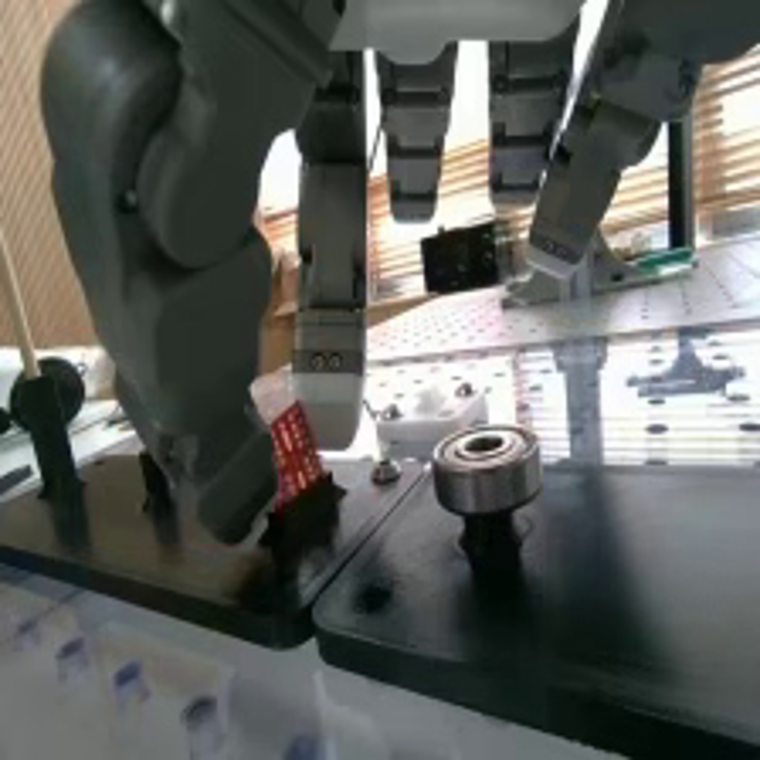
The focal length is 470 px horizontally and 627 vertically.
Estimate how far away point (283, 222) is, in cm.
350.1
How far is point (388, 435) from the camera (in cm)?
20.0
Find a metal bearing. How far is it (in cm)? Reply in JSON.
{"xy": [490, 469], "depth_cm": 9.5}
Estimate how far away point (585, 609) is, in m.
0.081
